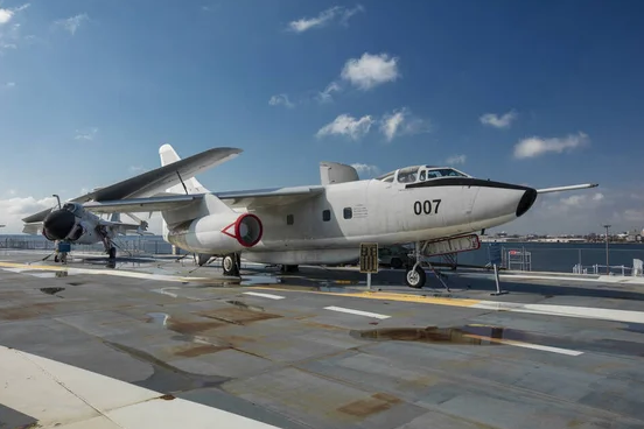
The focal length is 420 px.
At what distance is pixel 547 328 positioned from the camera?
23.7ft

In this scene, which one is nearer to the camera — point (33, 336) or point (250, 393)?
point (250, 393)

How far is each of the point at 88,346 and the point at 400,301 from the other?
22.6 ft

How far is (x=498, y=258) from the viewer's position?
40.1 ft

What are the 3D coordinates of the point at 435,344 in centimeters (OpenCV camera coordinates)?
(166, 189, 610)

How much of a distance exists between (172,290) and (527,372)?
10.1m

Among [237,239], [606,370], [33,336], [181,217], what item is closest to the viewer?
[606,370]

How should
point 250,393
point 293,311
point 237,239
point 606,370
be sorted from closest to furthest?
point 250,393
point 606,370
point 293,311
point 237,239

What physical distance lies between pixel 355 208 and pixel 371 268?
8.04 feet

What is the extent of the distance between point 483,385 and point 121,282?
13318 millimetres

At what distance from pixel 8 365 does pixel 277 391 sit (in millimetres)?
3301

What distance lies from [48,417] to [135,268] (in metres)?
19.9

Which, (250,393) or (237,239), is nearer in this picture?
(250,393)

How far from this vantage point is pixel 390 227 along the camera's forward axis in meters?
13.3

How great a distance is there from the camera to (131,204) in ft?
53.1

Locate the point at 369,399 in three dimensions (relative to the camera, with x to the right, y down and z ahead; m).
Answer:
(0.45, 1.76, 3.99)

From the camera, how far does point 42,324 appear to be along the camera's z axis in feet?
24.4

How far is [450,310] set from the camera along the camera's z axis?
29.5 ft

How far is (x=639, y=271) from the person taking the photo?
19.1m

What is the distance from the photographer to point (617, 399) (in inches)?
157

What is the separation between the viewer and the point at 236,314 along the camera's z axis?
855cm

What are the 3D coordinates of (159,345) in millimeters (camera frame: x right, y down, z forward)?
(-2304, 1861, 5990)

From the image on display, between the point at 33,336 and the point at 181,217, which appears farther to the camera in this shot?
the point at 181,217
